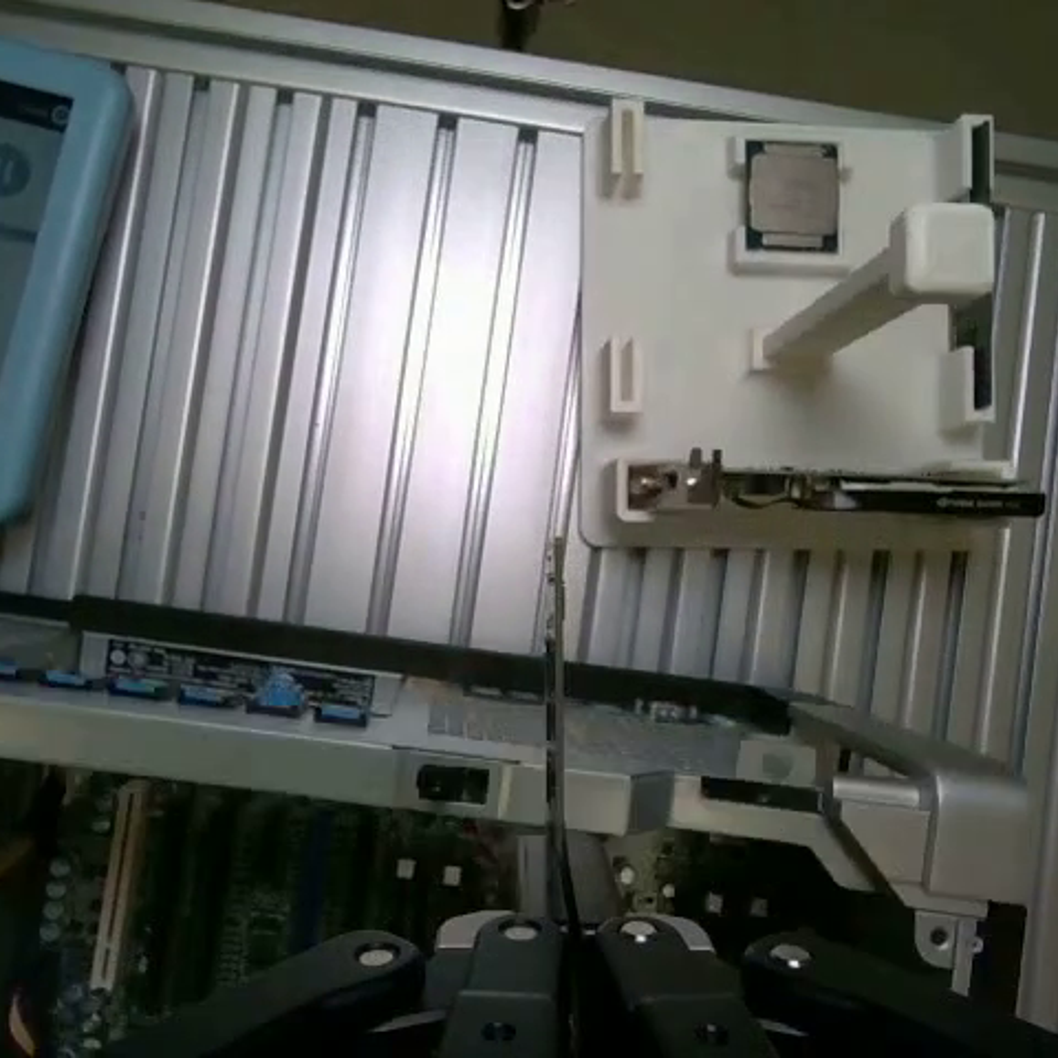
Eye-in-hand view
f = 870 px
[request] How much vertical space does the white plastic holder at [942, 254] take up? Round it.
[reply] ~6 inches
